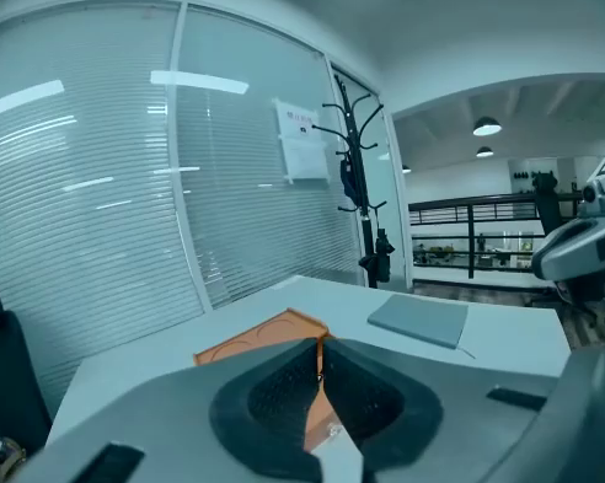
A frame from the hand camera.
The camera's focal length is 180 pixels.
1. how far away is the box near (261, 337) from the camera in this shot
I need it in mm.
Around 365 millimetres.
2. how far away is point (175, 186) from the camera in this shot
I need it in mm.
Around 635 millimetres.
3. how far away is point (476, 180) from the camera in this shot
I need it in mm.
Around 3000 millimetres.
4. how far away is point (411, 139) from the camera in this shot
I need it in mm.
Around 3156 millimetres.
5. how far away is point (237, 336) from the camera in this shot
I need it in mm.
Around 378 millimetres.
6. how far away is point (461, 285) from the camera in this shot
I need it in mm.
Around 1696 millimetres.
